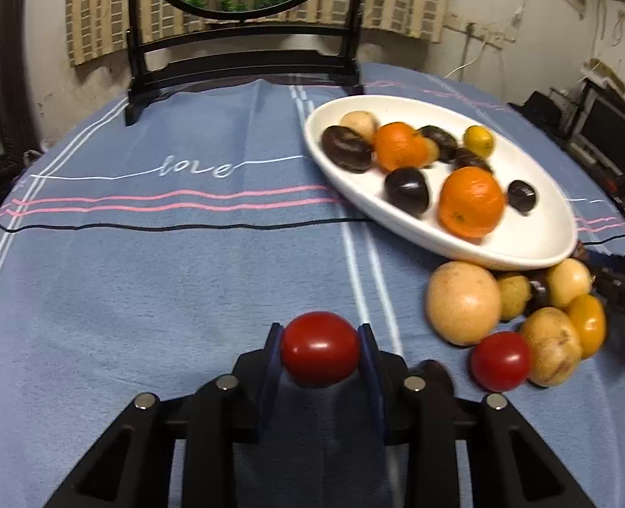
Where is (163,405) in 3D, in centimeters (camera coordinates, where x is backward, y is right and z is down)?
(-6.7, -4.6, 4.6)

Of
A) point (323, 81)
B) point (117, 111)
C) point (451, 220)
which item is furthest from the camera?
point (323, 81)

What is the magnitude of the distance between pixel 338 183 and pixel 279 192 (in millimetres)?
48

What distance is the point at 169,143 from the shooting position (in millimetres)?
237

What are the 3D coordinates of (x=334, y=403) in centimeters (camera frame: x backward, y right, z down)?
(-10.5, 0.9, 6.2)

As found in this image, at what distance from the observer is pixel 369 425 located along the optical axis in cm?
9.8

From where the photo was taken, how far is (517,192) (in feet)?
0.627

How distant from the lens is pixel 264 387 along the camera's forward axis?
7.8cm

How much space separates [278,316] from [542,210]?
0.257 metres

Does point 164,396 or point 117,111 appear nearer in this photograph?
point 164,396

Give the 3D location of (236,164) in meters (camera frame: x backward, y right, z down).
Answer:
(-0.212, -0.061, -0.072)

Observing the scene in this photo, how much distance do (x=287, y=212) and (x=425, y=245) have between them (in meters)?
0.088

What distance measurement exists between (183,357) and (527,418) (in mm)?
176

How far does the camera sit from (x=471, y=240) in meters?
0.168

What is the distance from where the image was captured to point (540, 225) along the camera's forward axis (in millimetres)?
188

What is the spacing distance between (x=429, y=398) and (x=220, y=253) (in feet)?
0.419

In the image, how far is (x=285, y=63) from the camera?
1.175 ft

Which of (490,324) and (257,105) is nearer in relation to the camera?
(490,324)

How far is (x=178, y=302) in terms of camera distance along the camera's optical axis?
129mm

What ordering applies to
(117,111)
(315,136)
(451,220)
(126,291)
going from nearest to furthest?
(126,291), (451,220), (315,136), (117,111)

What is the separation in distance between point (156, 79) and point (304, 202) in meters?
0.372

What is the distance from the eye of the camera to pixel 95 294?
12.4 centimetres

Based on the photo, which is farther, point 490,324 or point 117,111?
point 117,111
